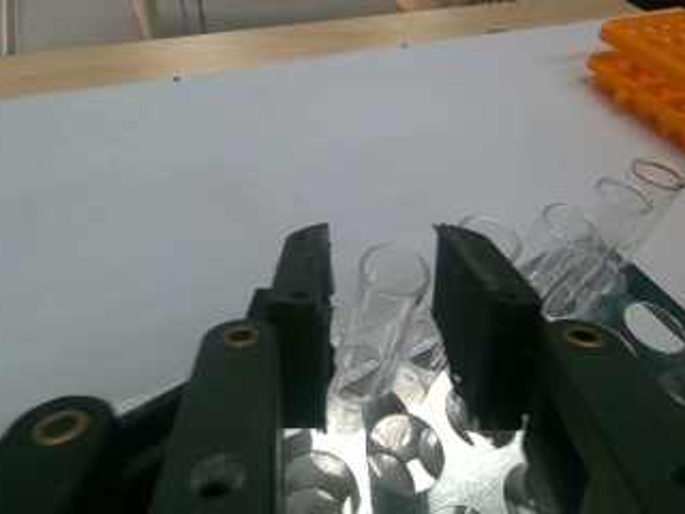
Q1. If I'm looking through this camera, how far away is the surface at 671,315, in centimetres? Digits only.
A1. 15.3

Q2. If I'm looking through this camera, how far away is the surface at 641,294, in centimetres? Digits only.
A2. 15.7

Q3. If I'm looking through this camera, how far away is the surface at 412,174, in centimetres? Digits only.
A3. 29.8

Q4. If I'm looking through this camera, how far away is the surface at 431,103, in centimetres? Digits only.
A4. 35.7

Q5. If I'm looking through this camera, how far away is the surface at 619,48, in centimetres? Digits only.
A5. 36.7

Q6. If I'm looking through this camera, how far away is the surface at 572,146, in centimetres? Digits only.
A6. 34.1

